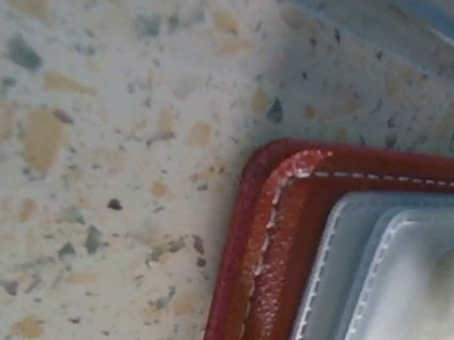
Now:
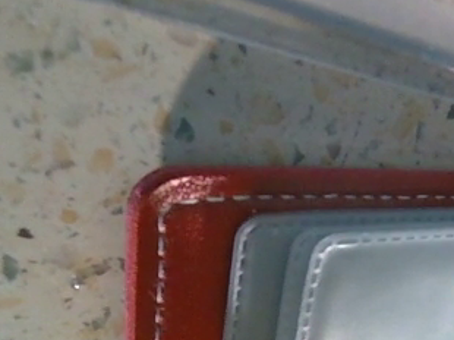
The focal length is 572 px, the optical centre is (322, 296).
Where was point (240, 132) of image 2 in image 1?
[321, 118]
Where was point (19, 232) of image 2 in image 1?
[110, 203]
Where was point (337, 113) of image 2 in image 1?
[399, 107]
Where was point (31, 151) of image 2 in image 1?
[138, 119]
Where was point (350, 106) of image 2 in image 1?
[410, 102]
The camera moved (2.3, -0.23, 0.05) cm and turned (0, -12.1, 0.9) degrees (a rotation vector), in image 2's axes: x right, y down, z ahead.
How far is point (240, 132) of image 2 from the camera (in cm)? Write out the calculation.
Same point in image 1: (321, 118)
Lens distortion: small
With the camera's turn undone = (321, 118) rotated by (0, 12.1, -0.9) degrees = (441, 113)
Parallax in x = 441 - 240 = 201 px
Pixels from centre = 441 - 322 = 119 px
Depth = (focal length * move right - pixels from centre * move ahead) / parallax = (572 * 2.3 - 119 * 0.05) / 201 = (1315.6 - 5.95) / 201 = 1309.65 / 201 = 6.5 cm
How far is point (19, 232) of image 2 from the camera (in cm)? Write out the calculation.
Same point in image 1: (110, 203)
Lens distortion: small
With the camera's turn undone = (110, 203) rotated by (0, 12.1, -0.9) degrees = (238, 210)
Parallax in x = 238 - 19 = 219 px
Pixels from centre = 238 - 322 = -84 px
Depth = (focal length * move right - pixels from centre * move ahead) / parallax = (572 * 2.3 - (-84) * 0.05) / 219 = (1315.6 - (-4.2)) / 219 = 1319.8 / 219 = 6.0 cm
